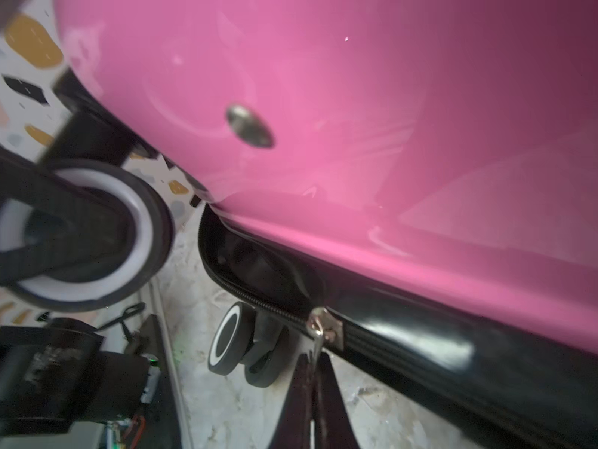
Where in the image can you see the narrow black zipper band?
(254, 302)

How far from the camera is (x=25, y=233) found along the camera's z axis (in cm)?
8.5

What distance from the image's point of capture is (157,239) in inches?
3.86

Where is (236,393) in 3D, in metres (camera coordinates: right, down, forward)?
(-0.060, 0.152, 0.248)

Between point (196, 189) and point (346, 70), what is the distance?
96 mm

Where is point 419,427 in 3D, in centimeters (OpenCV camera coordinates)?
(7.4, 11.5, 15.0)

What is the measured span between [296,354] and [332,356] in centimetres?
3.7

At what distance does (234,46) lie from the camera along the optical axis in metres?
0.061

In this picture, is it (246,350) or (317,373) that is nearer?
(317,373)

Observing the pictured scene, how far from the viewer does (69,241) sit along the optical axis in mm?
89

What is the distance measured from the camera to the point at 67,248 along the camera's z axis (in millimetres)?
89

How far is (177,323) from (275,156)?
0.362 metres

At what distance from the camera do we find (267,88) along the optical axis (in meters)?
0.063

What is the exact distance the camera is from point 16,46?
40.6cm

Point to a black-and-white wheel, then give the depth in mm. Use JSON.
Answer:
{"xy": [231, 342], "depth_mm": 203}

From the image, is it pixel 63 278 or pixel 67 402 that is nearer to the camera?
pixel 63 278

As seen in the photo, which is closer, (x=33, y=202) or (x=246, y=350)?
(x=33, y=202)

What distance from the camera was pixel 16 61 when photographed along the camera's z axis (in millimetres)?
413

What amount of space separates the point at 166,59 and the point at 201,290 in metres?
0.338
